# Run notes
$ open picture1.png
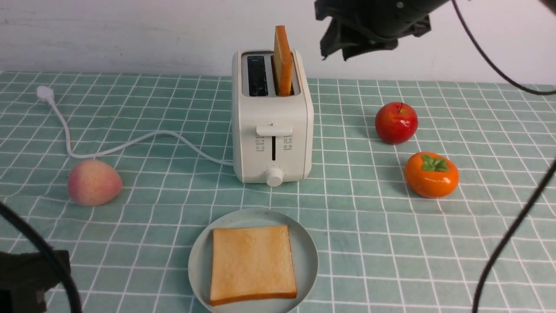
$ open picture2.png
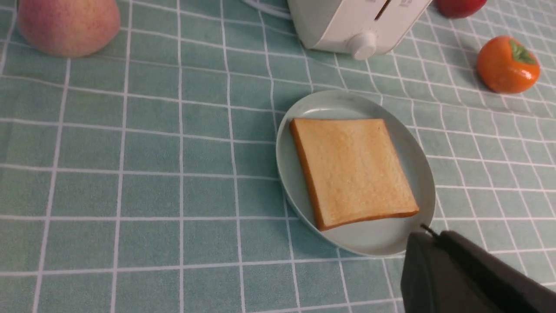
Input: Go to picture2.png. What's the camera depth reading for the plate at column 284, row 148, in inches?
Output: 14.6 in
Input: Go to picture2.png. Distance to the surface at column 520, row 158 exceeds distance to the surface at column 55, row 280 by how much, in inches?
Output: 11.4 in
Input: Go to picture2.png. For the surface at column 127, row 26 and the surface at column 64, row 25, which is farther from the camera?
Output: the surface at column 127, row 26
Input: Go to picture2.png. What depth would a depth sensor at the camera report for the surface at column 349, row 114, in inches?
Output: 17.2 in
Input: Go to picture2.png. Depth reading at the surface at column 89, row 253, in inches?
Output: 11.1 in
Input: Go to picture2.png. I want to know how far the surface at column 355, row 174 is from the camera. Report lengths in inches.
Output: 14.6 in
